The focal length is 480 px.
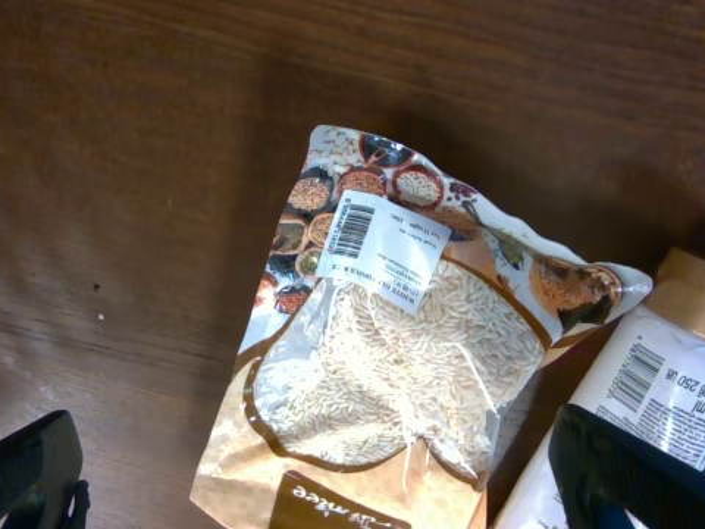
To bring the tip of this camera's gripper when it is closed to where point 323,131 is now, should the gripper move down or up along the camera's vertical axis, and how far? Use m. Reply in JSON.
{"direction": "up", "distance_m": 0.081}

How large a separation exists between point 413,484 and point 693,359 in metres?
0.127

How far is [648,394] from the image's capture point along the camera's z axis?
0.622ft

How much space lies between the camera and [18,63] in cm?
20.5

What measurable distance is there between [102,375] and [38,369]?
3.8cm

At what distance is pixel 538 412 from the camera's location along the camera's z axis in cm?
24.1

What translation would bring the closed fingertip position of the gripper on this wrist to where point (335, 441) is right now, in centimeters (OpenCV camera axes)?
(-0.1, 5.3, 13.8)

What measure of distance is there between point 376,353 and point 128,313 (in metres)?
0.129

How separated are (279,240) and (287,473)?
0.434ft

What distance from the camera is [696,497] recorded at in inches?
2.64

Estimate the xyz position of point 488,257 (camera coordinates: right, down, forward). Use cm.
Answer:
(5.3, -0.3, 19.3)

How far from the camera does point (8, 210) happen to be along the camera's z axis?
226mm

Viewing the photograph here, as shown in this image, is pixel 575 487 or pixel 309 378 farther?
pixel 309 378

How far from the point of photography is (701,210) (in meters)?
0.209

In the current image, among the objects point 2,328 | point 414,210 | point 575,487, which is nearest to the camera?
point 575,487

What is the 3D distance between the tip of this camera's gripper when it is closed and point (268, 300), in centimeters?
10.8

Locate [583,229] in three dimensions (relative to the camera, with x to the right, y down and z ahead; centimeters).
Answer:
(10.0, -1.5, 21.4)

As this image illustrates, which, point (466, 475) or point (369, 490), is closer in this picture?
point (466, 475)

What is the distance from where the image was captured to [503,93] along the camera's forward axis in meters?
0.200

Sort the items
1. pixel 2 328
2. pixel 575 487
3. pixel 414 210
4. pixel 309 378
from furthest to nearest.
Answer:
pixel 2 328 → pixel 309 378 → pixel 414 210 → pixel 575 487

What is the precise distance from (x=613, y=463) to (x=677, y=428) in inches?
5.23

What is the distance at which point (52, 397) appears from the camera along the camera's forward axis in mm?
257

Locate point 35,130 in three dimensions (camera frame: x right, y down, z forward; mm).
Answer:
(-149, -63, 213)

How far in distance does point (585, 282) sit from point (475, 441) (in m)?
0.080

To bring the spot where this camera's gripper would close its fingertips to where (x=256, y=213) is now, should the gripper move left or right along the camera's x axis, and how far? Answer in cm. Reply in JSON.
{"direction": "left", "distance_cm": 3.7}

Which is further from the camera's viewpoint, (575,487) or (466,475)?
(466,475)

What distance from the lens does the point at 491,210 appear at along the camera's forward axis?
191mm
